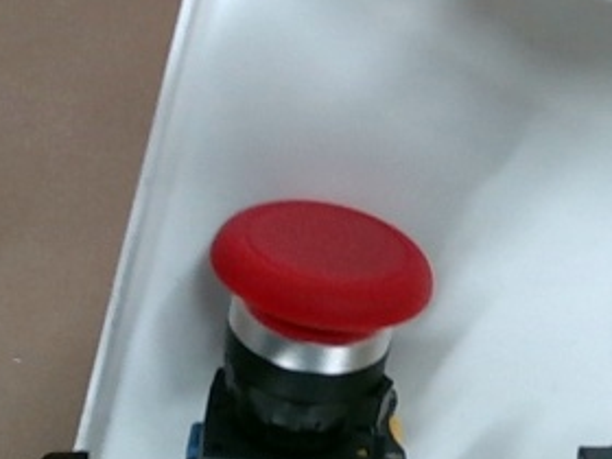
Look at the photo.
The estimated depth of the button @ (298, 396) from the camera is 0.195 metres.
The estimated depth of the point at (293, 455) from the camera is 0.203 metres.
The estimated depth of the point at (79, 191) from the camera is 0.323 metres.
